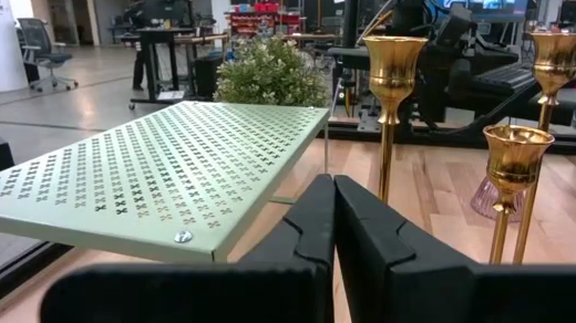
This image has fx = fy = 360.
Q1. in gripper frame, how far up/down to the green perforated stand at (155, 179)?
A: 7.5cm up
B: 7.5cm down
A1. B: 7.5cm down

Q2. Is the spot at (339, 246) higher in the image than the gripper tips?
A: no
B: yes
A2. A: no

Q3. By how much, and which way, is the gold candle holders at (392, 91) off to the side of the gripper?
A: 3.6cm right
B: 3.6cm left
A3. A: 3.6cm right

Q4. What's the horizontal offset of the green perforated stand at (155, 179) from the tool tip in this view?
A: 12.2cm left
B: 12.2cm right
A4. A: 12.2cm left

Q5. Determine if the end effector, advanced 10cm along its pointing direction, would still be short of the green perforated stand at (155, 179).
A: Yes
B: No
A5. A: Yes

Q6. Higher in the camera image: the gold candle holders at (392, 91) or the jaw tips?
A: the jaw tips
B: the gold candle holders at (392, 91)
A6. B: the gold candle holders at (392, 91)

